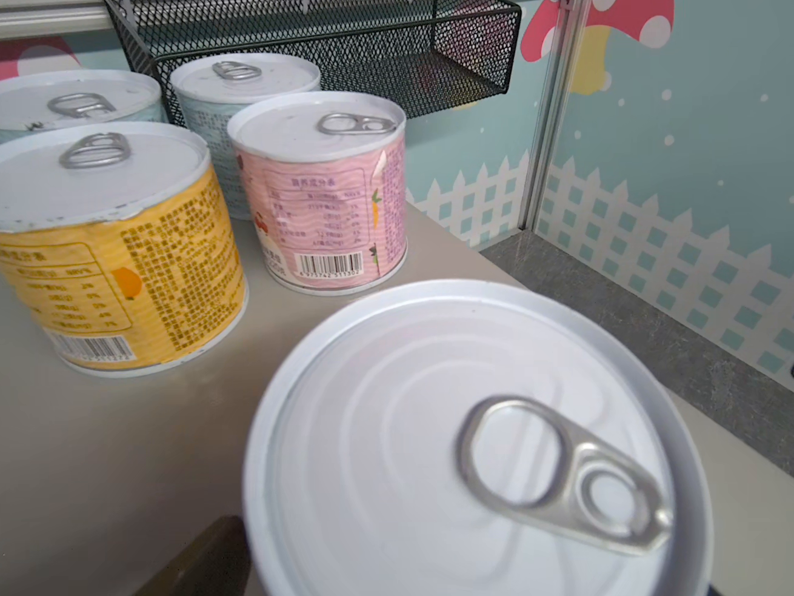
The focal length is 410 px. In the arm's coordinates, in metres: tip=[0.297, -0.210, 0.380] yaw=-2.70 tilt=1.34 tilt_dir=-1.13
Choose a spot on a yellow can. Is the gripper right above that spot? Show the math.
Yellow can: at (92, 210)
Where the gripper would land: (422, 545)
Error right in the image ≈ -0.100 m
Error up in the image ≈ 0.073 m
Image right, in the arm's axes = (cos(yaw), sin(yaw)) = (cos(-2.70), sin(-2.70)) = (-0.904, -0.427)
Image up, in the arm's axes = (-sin(yaw), cos(yaw)) = (0.427, -0.904)
Move = error right × image right + error up × image up = -0.100 × (-0.904, -0.427) + 0.073 × (0.427, -0.904) = (0.122, -0.023) m
Goal = tip + move = (0.297, -0.210) + (0.122, -0.023) = (0.419, -0.233) m
Distance to move = √(0.122² + (-0.023)²) = 0.124 m
Lined up (within 0.02 m)? 0.124 ≥ 0.02, so no
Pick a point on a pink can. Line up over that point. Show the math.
Pink can: at (318, 145)
Where the gripper would land: (422, 545)
Error right in the image ≈ -0.043 m
Error up in the image ≈ 0.125 m
Image right, in the arm's axes = (cos(yaw), sin(yaw)) = (cos(-2.70), sin(-2.70)) = (-0.904, -0.427)
Image up, in the arm's axes = (-sin(yaw), cos(yaw)) = (0.427, -0.904)
Move = error right × image right + error up × image up = -0.043 × (-0.904, -0.427) + 0.125 × (0.427, -0.904) = (0.092, -0.095) m
Goal = tip + move = (0.297, -0.210) + (0.092, -0.095) = (0.389, -0.305) m
Distance to move = √(0.092² + (-0.095)²) = 0.132 m
Lined up to begin with (within 0.02 m)? 0.132 ≥ 0.02, so no
